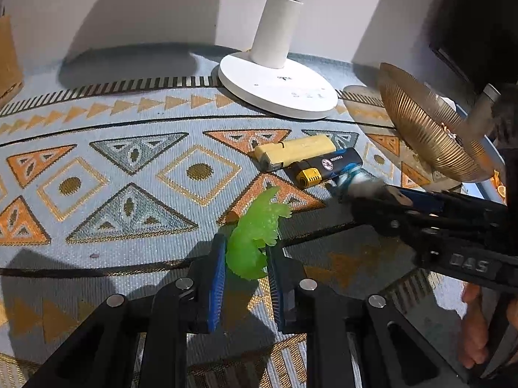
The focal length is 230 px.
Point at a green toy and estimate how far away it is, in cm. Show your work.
Location: (256, 229)
Edges: (237, 223), (276, 239)
Size in pixels = √((276 − 237)² + (239 − 223)²) = 42 px
Actual size ≈ 2.2 cm
Depth = focal length × actual size ÷ size in pixels = 230 × 2.2 ÷ 42 = 12.0 cm
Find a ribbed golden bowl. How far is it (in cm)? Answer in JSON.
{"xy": [421, 116], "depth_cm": 20.2}
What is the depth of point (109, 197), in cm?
13.4
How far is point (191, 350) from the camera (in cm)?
9.0
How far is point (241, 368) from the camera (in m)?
0.088
